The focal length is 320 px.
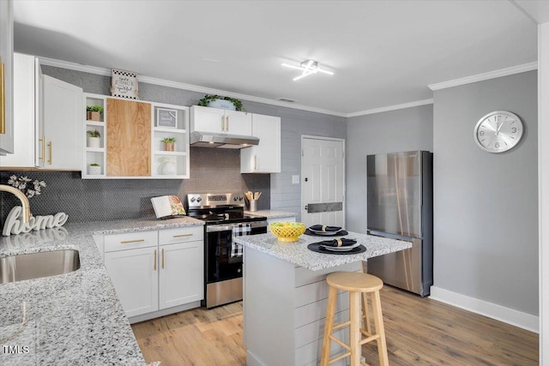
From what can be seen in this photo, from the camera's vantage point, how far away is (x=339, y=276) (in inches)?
78.0

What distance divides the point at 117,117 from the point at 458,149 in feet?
11.8

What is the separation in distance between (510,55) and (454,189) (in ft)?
4.61

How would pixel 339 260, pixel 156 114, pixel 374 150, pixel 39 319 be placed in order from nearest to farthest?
pixel 39 319 → pixel 339 260 → pixel 156 114 → pixel 374 150

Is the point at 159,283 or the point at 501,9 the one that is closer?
the point at 501,9

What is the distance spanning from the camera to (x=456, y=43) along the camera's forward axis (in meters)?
2.58

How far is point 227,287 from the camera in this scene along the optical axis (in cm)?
344

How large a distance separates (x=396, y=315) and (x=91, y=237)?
2891mm

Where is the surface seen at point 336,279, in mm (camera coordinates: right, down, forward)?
(376, 585, 1925)

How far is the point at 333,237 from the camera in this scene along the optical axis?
7.65 feet

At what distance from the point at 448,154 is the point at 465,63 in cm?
101

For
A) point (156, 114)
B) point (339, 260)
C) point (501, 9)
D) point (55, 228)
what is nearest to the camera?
point (339, 260)

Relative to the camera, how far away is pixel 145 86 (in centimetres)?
347

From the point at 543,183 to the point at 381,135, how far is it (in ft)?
10.3

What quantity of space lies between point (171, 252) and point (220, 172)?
127 cm

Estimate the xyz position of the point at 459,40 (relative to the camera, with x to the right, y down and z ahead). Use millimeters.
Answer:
(1468, -1131, 2531)

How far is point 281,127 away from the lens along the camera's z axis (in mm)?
4625

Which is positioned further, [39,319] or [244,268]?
[244,268]

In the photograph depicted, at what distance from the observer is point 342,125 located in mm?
5395

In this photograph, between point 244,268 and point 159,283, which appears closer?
point 244,268

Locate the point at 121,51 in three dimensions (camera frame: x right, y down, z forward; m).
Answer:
(-1.31, -1.13, 2.73)

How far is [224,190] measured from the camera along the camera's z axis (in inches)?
160

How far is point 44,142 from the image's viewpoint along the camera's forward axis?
7.87ft
